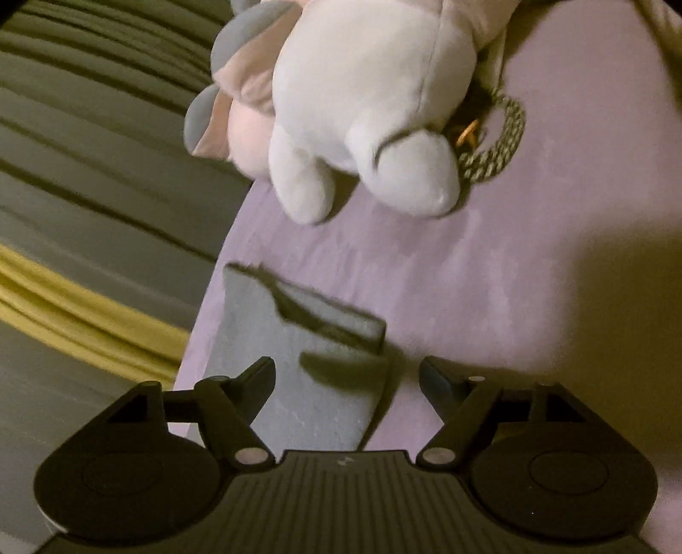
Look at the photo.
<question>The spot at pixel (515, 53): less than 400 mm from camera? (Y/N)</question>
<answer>Y</answer>
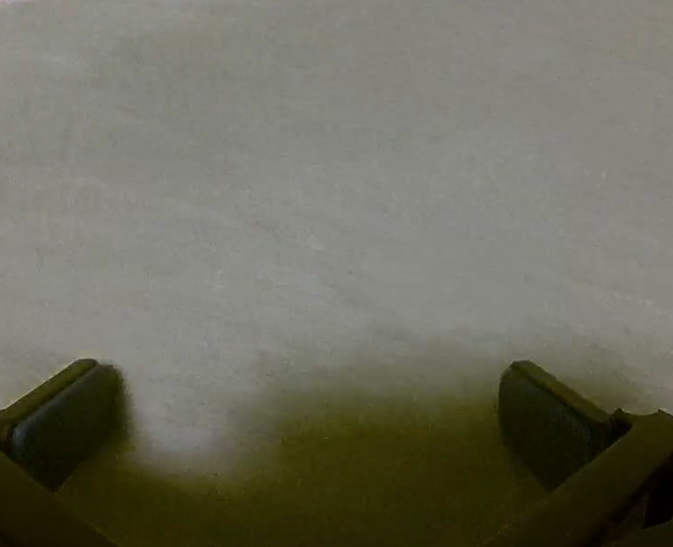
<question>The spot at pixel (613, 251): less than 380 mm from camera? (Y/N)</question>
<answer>Y</answer>
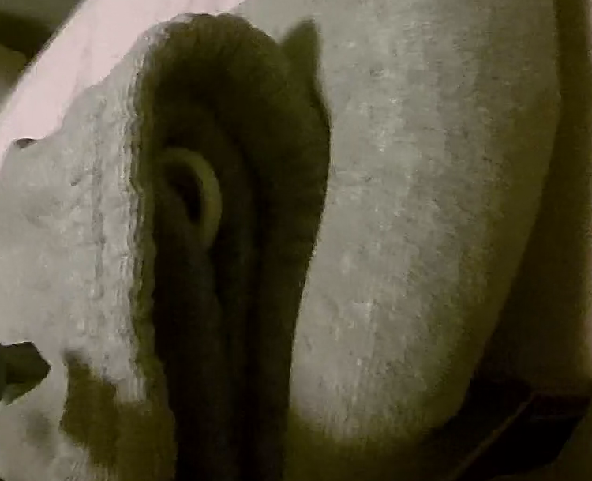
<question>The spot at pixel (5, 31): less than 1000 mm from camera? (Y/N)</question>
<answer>N</answer>
